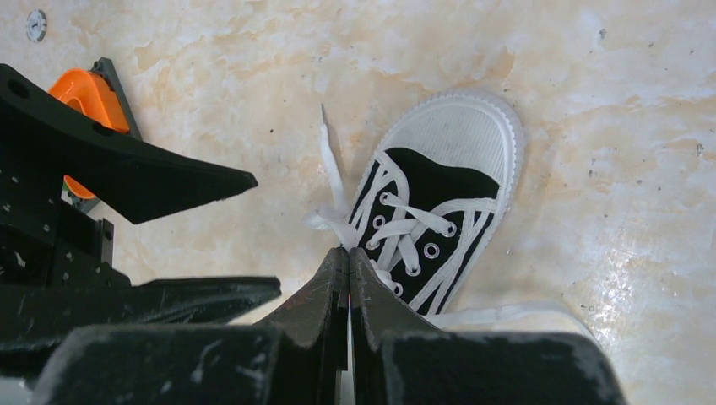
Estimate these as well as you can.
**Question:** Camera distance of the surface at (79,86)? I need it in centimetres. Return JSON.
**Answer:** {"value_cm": 37.8}

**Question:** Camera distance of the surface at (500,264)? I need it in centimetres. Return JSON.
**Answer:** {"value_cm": 24.1}

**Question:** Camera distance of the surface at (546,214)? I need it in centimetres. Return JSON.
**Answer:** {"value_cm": 22.9}

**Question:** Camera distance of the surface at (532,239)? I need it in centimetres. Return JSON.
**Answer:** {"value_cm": 23.3}

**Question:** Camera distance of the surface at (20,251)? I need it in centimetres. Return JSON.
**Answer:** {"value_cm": 14.8}

